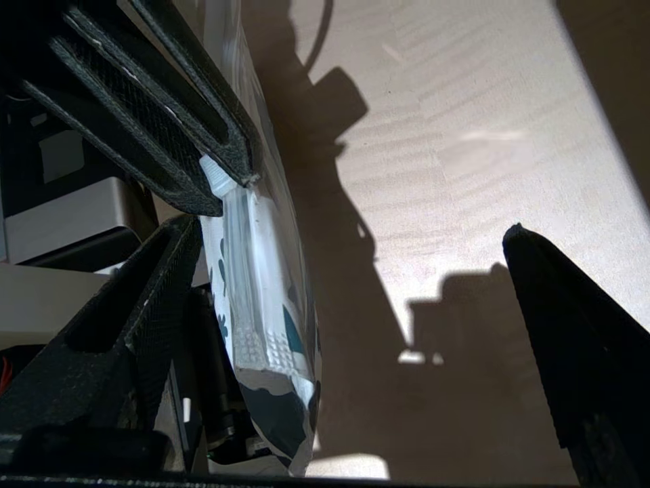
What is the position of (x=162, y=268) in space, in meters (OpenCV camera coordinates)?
(-0.033, 0.005, 0.088)

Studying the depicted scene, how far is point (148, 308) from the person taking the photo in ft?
0.258

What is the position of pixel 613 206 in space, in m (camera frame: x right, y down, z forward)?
(0.132, -0.017, 0.200)

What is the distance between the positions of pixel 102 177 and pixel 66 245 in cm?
7.3

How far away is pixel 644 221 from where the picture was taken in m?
0.195

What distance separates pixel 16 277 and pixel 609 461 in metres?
0.313

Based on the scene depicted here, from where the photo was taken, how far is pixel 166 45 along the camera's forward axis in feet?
0.290

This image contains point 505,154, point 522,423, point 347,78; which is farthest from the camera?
point 347,78

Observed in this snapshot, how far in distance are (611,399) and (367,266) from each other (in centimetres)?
15.9

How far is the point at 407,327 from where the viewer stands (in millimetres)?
219

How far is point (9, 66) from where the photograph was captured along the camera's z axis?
0.089m

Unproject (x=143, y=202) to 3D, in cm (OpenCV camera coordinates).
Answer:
(-18.2, -4.2, 43.2)

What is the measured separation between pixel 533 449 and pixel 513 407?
1.9cm

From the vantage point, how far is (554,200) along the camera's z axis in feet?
0.682

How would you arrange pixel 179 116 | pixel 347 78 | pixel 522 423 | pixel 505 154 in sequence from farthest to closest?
pixel 347 78 > pixel 505 154 > pixel 522 423 > pixel 179 116

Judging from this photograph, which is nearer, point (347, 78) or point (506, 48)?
point (506, 48)

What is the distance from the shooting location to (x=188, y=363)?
0.429 metres

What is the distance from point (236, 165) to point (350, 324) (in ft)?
0.505

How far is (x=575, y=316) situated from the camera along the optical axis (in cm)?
8.4

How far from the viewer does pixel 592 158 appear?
206 millimetres

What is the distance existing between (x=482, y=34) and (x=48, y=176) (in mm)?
433

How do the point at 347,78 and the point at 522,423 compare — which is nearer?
the point at 522,423

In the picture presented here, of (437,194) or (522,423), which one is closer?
(522,423)
